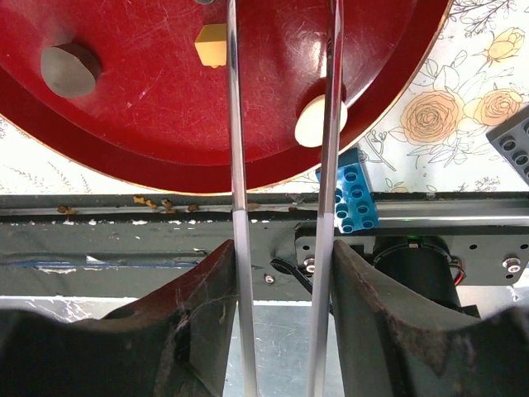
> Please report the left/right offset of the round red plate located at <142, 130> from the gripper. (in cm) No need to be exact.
Left: 10 centimeters
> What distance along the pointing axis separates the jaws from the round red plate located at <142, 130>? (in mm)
126 millimeters
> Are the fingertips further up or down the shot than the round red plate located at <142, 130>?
Down
